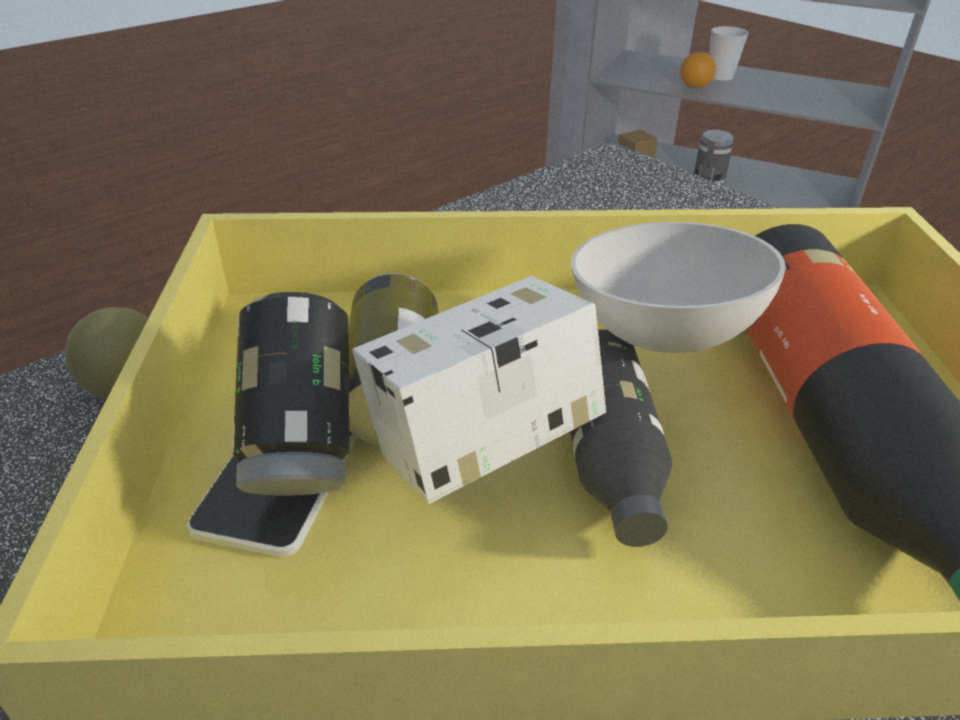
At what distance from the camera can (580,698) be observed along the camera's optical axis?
35.7cm

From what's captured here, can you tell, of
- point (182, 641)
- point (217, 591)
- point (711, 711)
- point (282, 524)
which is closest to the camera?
point (182, 641)

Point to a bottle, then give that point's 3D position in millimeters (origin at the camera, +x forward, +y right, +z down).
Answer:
(625, 448), at (448, 85, 52)

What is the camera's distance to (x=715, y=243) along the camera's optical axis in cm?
56.1

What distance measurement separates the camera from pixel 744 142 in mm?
3202

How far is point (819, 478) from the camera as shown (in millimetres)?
504

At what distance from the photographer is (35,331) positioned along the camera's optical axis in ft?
6.88

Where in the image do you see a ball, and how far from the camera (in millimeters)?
(102, 348), 518 millimeters

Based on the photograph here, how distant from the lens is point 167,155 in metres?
3.03

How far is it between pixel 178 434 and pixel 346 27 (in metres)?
4.47

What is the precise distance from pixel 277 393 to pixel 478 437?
11.5 cm

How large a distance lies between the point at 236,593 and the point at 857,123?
1577 millimetres

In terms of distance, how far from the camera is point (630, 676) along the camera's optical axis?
34.6cm

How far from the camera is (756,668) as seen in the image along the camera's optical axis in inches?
13.65

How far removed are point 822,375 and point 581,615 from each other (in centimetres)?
21.4

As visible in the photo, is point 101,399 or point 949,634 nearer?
point 949,634

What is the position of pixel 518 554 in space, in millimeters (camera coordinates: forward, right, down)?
(453, 23, 115)

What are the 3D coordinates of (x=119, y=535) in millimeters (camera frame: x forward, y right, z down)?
(440, -207, 101)

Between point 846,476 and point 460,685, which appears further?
point 846,476
